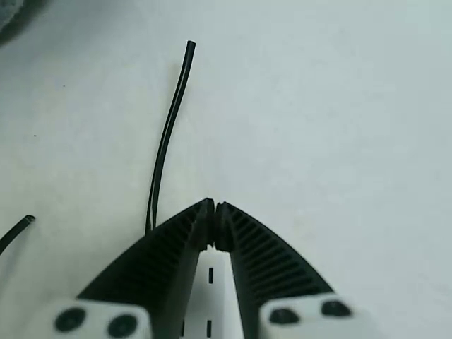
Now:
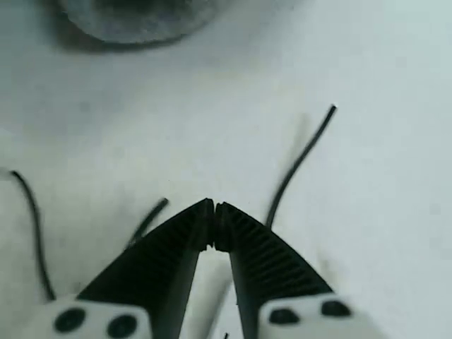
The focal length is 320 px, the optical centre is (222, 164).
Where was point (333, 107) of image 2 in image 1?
[190, 42]
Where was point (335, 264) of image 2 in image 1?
hidden
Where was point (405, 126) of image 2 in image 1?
[272, 33]
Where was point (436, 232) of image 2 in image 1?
[334, 138]
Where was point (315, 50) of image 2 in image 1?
out of view
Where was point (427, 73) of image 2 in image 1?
out of view
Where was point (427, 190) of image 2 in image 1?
[313, 95]
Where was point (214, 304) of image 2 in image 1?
hidden
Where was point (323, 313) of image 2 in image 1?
on the gripper
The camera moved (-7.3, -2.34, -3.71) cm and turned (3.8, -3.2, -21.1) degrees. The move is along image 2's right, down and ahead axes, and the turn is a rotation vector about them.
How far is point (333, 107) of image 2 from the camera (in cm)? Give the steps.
Match in image 1: (190, 42)
Lens distortion: small
With the camera's turn undone = (190, 42) rotated by (-3.8, 3.2, 21.1) degrees = (249, 65)
Shift in x = 249 − 333 = -84 px
Pixels from centre = 249 − 222 = 27 px
Depth = (focal length × move right − pixels from centre × move ahead) ÷ shift = (320 × (-7.3) − 27 × (-3.71)) ÷ (-84) = (-2336 − (-100.17)) ÷ (-84) = -2235.83 ÷ (-84) = 26.6 cm
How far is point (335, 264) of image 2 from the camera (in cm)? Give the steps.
Match in image 1: hidden, so can't triangulate
Depth by eye ≈ 20.9 cm
